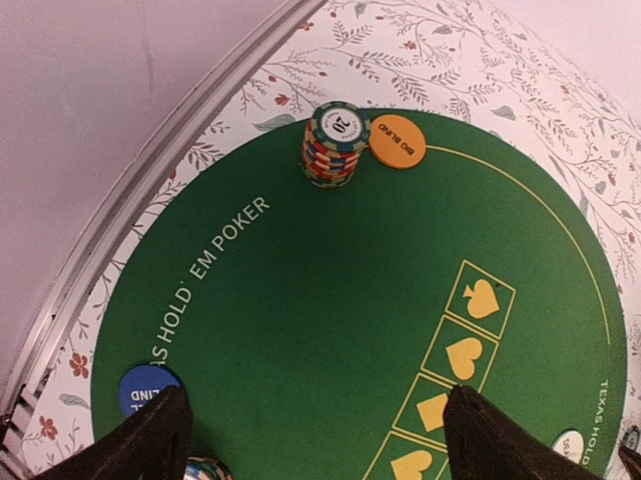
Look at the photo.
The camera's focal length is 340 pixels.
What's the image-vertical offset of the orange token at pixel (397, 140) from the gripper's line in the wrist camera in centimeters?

4.4 cm up

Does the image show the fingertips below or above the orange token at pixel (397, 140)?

below

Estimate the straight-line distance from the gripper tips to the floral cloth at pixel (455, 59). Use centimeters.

34.7 cm

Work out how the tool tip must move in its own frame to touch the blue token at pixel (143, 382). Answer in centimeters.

11.3 cm to the left / 8.0 cm down / 6.6 cm forward

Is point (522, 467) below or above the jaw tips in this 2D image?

below

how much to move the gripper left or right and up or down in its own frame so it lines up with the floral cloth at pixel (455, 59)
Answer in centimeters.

14.2 cm to the right / 12.2 cm up

